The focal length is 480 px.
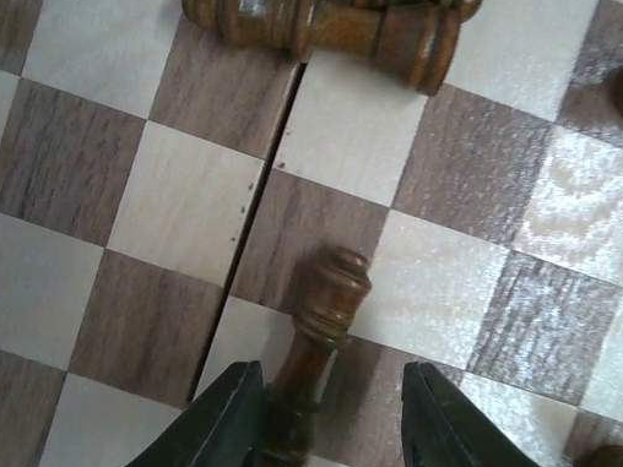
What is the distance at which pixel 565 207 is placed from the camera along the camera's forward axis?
10.8 centimetres

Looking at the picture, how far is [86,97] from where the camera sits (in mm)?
108

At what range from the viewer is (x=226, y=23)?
3.71 inches

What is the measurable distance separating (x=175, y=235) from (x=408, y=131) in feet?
0.190

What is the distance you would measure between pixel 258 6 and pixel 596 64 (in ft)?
0.252

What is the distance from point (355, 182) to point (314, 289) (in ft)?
0.085

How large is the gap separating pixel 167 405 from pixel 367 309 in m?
0.052

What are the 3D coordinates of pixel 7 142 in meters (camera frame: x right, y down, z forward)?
(-0.068, -0.020, 0.109)

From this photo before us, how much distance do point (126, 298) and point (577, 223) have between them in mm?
106

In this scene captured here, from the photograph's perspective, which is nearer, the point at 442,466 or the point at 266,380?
the point at 442,466

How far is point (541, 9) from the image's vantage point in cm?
10.4

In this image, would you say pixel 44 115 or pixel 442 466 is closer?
pixel 442 466

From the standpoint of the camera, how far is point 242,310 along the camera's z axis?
0.111m

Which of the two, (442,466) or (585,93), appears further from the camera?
(585,93)

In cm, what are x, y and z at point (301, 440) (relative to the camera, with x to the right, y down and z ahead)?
(-0.2, 4.2, 9.8)

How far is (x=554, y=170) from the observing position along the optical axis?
0.353 feet

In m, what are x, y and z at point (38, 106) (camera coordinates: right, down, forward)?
(-0.061, -0.029, 0.108)

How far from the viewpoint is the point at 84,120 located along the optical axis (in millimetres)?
108

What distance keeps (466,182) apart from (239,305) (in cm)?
5.9

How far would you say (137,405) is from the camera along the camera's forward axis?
0.114m

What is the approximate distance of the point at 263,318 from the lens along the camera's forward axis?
0.366 feet
